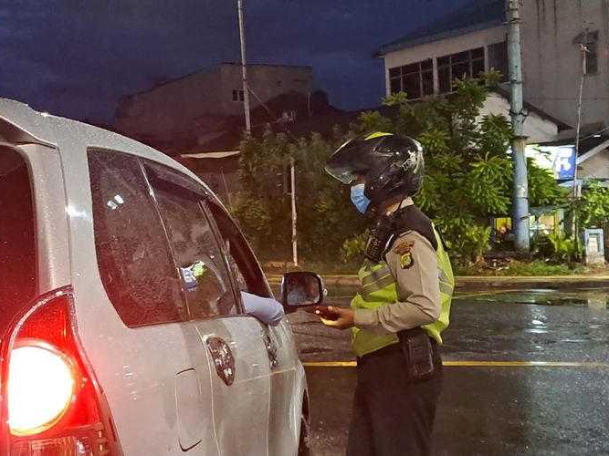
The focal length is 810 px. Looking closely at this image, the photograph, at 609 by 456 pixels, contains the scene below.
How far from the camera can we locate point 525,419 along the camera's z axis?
6050mm

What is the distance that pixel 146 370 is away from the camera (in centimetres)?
188

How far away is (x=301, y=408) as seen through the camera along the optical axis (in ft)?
11.7

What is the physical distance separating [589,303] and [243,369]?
11732 mm

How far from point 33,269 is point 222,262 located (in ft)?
3.76

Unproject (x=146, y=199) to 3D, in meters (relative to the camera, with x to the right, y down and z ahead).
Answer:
(-0.46, -0.08, 2.38)

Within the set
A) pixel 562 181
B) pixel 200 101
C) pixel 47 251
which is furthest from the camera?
pixel 200 101

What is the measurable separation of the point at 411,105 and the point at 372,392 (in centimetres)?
1777

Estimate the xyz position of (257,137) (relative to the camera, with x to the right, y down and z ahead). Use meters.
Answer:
(-1.72, -3.30, 29.47)

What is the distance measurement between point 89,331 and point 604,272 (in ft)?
62.2

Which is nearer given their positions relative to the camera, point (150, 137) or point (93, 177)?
point (93, 177)

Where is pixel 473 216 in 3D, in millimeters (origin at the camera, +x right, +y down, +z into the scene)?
(4059, -274, 19401)

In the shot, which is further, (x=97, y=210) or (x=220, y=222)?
(x=220, y=222)

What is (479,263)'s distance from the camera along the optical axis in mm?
19398

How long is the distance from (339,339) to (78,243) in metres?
7.96

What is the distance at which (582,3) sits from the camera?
28924 millimetres

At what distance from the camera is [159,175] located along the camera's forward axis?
262 centimetres

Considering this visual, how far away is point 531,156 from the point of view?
68.6 feet

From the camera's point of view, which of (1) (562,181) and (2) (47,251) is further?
(1) (562,181)

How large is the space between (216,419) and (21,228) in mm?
731

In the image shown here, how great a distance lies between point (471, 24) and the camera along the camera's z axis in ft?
103

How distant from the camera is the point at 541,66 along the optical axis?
3044cm

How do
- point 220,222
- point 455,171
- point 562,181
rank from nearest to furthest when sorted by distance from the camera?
point 220,222 → point 455,171 → point 562,181
